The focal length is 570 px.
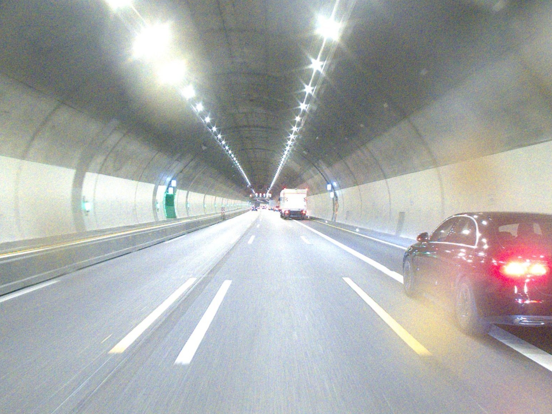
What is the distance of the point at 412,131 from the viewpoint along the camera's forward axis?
23.3 m

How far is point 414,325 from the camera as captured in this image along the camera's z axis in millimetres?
7479

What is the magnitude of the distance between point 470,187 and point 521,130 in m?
5.07

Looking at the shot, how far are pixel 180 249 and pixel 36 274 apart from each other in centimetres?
851

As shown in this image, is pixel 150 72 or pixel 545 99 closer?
pixel 545 99

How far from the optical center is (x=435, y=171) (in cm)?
2311

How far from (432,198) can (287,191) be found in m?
40.4

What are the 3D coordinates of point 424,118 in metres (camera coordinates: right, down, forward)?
(5.47, -3.12, 20.92)

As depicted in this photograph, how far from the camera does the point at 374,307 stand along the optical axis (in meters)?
8.82

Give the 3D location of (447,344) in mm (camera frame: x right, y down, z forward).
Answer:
(1962, 1496, 6530)

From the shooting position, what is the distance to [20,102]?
65.2 feet

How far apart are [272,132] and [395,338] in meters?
45.7

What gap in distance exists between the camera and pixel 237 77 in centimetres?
3084

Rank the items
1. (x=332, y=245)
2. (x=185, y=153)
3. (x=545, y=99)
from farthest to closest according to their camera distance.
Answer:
1. (x=185, y=153)
2. (x=332, y=245)
3. (x=545, y=99)

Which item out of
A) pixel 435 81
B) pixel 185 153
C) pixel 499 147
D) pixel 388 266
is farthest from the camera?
pixel 185 153

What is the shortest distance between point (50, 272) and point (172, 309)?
479 centimetres

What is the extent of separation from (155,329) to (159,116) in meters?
28.9

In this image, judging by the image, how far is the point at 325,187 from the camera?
64285 millimetres

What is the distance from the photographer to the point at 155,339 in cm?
637

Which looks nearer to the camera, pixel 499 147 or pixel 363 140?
pixel 499 147

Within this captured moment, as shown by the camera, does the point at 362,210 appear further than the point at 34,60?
Yes

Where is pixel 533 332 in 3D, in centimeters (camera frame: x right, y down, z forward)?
(249, 115, 548)

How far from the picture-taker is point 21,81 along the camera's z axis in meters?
18.9
